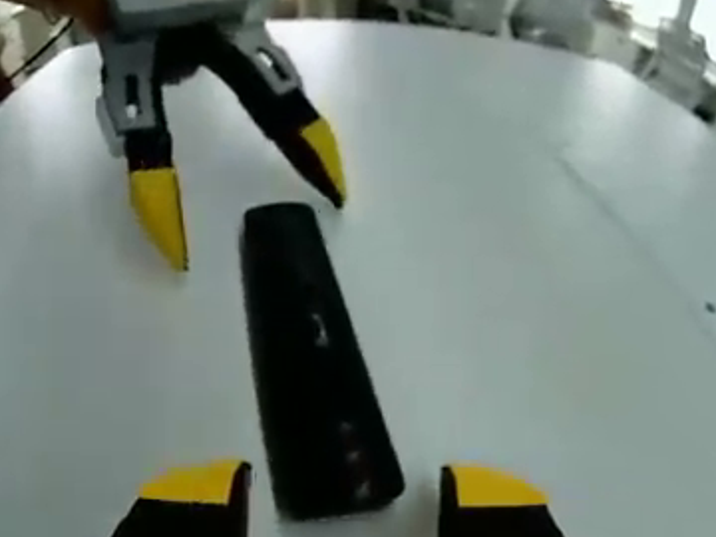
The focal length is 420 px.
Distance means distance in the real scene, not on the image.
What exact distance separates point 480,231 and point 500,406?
0.11m

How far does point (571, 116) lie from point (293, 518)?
1.556 feet

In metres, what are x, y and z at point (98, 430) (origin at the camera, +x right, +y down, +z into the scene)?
(-0.097, 0.062, 0.128)

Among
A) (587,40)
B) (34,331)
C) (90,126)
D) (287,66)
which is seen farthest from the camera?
(587,40)

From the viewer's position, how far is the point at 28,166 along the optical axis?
0.25 meters

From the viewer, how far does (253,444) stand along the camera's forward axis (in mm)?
136

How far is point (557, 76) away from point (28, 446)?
71.9cm

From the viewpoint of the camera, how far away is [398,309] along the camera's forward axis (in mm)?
188

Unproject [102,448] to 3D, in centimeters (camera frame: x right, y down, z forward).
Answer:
(-9.3, 6.7, 12.4)

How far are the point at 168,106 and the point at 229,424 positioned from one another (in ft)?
1.00

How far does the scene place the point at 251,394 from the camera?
15.0cm

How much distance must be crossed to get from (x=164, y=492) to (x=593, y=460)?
154 mm

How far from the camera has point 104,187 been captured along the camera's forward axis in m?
0.23

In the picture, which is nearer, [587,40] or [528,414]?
[528,414]

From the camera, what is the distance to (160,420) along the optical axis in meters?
0.14

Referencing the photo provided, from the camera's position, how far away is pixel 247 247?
0.646ft

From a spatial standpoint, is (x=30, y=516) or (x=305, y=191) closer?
(x=30, y=516)

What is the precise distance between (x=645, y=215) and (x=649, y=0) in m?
4.30

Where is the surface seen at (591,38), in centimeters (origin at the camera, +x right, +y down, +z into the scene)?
(156.3, -150.1, 215.6)

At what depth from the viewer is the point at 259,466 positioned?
0.428 feet

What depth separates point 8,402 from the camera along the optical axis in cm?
12.5

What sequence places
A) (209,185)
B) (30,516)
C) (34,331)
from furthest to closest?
(209,185), (34,331), (30,516)

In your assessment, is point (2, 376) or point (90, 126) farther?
point (90, 126)
